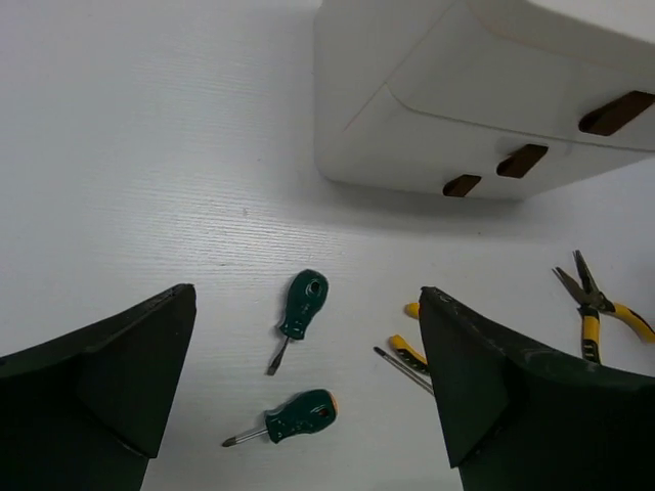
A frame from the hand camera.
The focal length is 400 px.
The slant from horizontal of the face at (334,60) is 89 degrees.
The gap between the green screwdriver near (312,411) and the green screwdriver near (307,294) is 2.4cm.
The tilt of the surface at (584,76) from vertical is 1 degree.
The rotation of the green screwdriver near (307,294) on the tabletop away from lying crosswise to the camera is 63 degrees.
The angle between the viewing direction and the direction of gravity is 21 degrees.
